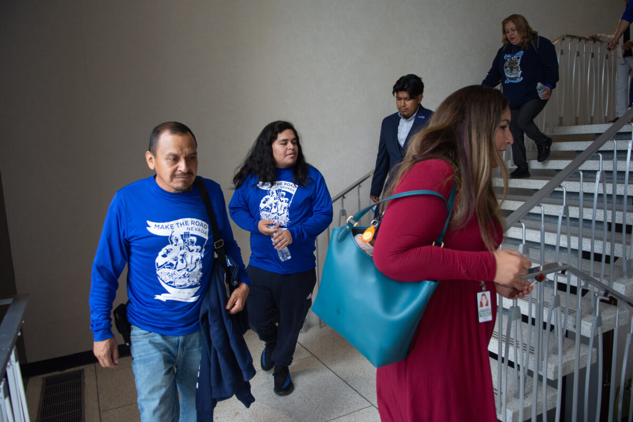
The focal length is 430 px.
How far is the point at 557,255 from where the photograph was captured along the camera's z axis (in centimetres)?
247

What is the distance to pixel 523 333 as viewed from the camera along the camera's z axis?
9.52ft

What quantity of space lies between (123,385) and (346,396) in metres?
1.53

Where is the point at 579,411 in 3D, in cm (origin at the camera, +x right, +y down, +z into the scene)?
(238, 181, 389)

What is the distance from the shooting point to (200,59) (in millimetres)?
3393

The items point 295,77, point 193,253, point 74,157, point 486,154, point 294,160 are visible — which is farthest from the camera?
point 295,77

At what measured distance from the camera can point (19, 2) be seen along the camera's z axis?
9.25 ft

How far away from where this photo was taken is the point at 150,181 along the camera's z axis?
1610 mm

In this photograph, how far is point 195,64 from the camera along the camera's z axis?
3377 mm

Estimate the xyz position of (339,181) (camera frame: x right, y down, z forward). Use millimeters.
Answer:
(221, -281, 4137)

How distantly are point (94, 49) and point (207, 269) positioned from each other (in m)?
2.25

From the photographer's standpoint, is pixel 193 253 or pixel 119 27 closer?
pixel 193 253

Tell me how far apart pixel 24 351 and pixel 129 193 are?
228 centimetres

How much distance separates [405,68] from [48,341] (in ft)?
12.8

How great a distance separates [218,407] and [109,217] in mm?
1631

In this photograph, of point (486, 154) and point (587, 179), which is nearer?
point (486, 154)

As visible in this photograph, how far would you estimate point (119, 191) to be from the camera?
1.55 metres

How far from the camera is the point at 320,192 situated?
8.67 ft

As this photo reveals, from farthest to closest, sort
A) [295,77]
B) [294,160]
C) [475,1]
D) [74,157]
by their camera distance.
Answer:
1. [475,1]
2. [295,77]
3. [74,157]
4. [294,160]

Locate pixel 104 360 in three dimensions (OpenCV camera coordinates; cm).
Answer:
(-73, 51, 148)

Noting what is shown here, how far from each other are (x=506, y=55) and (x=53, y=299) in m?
4.28

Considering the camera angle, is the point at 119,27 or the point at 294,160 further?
the point at 119,27

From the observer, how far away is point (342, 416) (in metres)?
2.54
